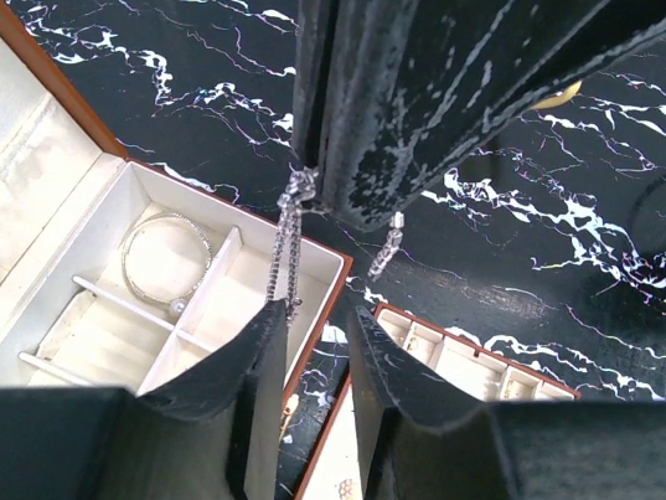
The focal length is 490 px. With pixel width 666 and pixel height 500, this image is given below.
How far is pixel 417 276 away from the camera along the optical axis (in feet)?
1.268

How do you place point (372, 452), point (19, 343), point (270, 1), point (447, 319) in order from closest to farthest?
point (372, 452), point (19, 343), point (447, 319), point (270, 1)

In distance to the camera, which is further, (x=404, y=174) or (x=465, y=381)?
(x=465, y=381)

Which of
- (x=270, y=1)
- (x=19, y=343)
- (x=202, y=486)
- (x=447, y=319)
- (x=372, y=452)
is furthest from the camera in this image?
(x=270, y=1)

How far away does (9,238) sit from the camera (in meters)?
0.289

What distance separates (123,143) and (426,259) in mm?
271

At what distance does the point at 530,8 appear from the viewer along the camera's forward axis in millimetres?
55

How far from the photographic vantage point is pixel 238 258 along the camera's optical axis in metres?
0.370

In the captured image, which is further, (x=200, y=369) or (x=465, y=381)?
(x=465, y=381)

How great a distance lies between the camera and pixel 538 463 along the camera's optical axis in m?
0.031

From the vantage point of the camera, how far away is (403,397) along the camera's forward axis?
0.078 meters

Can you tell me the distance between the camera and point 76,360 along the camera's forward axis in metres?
0.332

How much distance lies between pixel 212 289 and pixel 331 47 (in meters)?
0.309

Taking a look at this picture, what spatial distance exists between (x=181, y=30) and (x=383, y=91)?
46.9cm

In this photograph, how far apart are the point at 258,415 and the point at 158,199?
319 mm

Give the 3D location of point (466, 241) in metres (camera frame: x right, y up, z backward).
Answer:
(0.111, 0.007, -0.402)

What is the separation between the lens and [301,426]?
1.101ft

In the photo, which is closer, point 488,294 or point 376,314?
point 376,314

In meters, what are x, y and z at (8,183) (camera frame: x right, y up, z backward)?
(-0.191, 0.039, -0.278)

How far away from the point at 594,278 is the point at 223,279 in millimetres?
302

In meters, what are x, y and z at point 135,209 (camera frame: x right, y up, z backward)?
(-0.149, 0.031, -0.363)

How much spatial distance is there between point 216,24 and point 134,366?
0.326 metres

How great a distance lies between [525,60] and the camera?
0.206 ft
